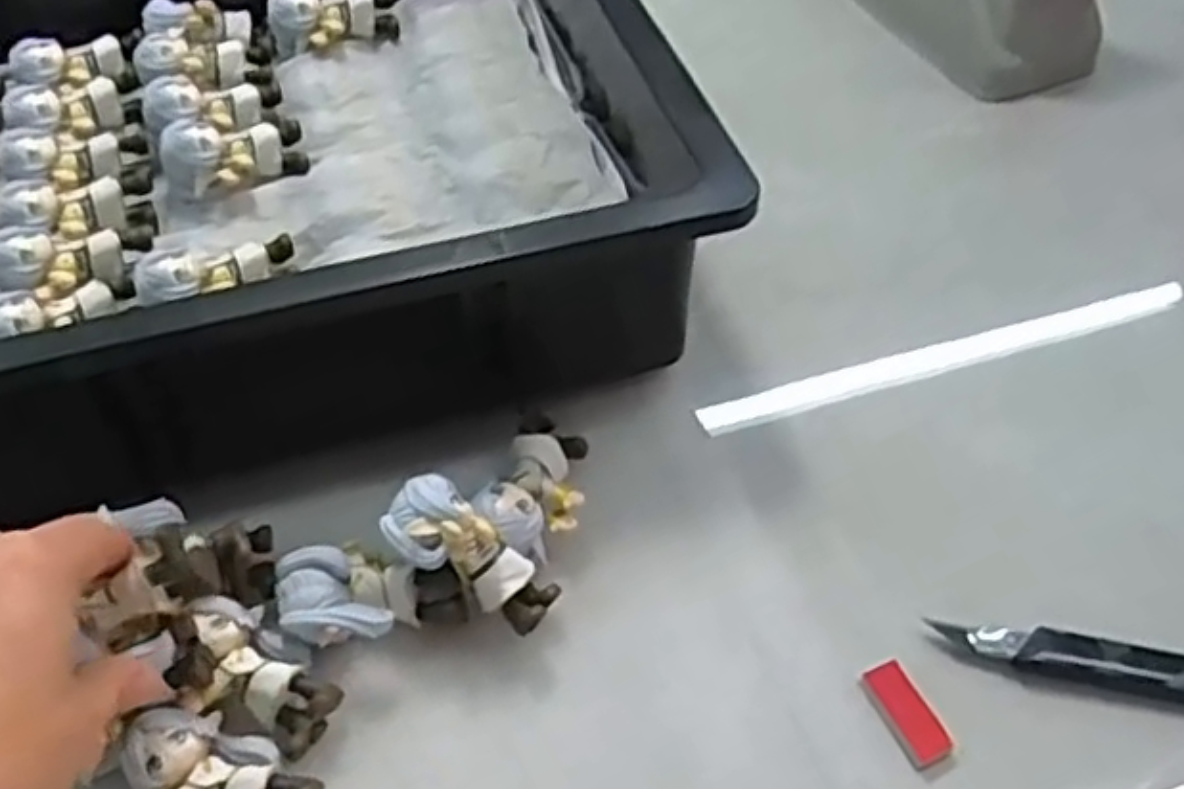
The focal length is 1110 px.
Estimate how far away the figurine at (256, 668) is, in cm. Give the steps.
Edge pixels: (187, 613), (341, 699)
Real span ≈ 5.8 cm
Span in pixels = √((341 - 187)² + (699 - 613)²) = 176 px
Distance from the camera = focal length · real span / span in pixels = 1110 · 5.8 / 176 = 36.6 cm
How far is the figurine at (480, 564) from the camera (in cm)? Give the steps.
Edge pixels: (384, 514), (531, 632)
Real span ≈ 6.2 cm
Span in pixels = √((531 - 384)² + (632 - 514)²) = 189 px
Distance from the camera = focal length · real span / span in pixels = 1110 · 6.2 / 189 = 36.4 cm
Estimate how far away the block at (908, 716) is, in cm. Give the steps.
Edge pixels: (876, 664), (941, 766)
Real span ≈ 3.9 cm
Span in pixels = √((941 - 876)² + (766 - 664)²) = 121 px
Distance from the camera = focal length · real span / span in pixels = 1110 · 3.9 / 121 = 35.8 cm
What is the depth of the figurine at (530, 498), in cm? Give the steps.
Edge pixels: (580, 436), (507, 543)
Real span ≈ 4.7 cm
Span in pixels = √((580 - 507)² + (543 - 436)²) = 130 px
Distance from the camera = focal length · real span / span in pixels = 1110 · 4.7 / 130 = 40.1 cm
